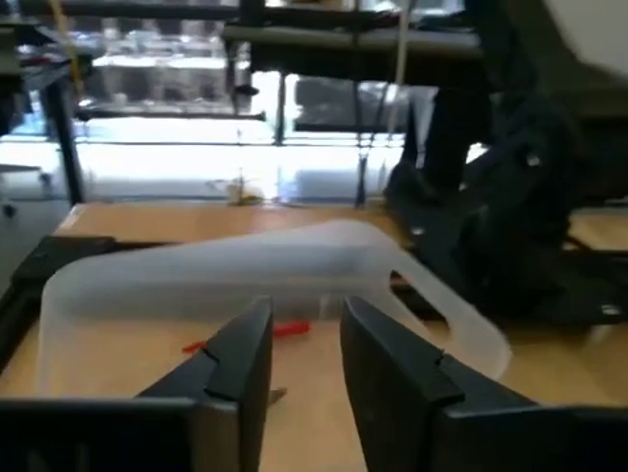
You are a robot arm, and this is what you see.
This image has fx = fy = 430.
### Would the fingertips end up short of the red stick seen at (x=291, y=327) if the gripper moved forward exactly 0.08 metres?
yes

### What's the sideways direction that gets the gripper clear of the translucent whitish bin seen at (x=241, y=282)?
right

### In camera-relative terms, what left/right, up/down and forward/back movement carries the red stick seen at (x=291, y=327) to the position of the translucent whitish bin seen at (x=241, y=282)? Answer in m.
0.033 metres to the left, then 0.032 metres up, then 0.016 metres back

